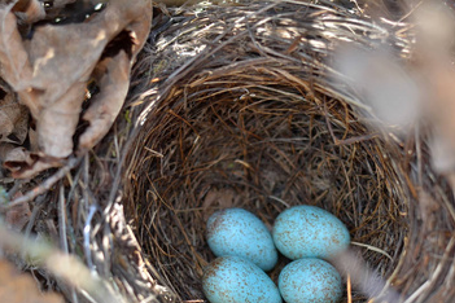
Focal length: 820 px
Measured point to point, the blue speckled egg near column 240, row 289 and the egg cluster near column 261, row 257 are 2.5 centimeters apart.
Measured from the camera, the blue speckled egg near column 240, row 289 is 28.6 centimeters away.
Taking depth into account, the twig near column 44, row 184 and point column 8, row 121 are 2.6 centimeters apart.
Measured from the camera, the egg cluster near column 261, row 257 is 30.8 centimeters away.
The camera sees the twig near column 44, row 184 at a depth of 25.8 centimeters.
